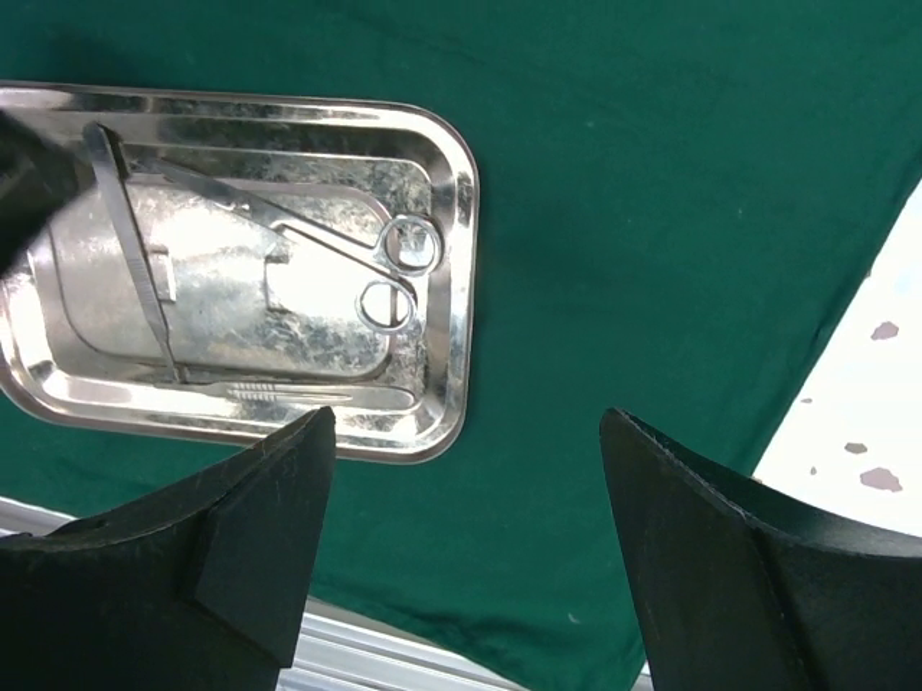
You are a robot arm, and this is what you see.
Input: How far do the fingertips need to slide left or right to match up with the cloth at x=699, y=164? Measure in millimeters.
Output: Right: 93 mm.
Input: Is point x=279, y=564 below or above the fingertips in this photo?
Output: Below.
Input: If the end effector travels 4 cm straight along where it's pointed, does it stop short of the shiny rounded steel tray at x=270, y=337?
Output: Yes.
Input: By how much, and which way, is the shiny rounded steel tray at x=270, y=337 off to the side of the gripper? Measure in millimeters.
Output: Left: 97 mm.
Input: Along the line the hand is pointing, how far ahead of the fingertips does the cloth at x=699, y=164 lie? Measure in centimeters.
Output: 12.3 cm.
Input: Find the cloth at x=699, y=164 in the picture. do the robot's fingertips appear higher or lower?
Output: Lower.
